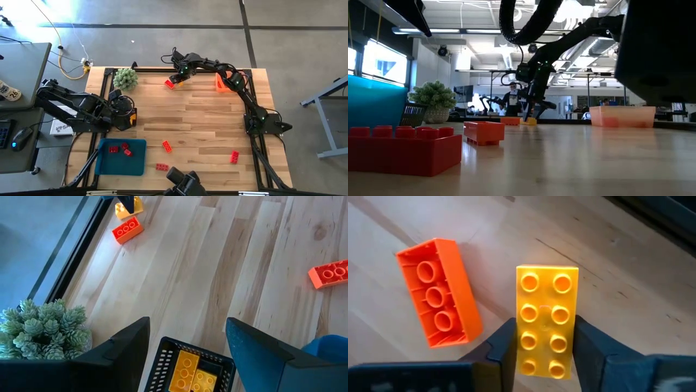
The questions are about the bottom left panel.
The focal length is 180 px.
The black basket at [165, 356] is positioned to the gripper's left.
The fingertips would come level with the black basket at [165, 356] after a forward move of 137 millimetres.
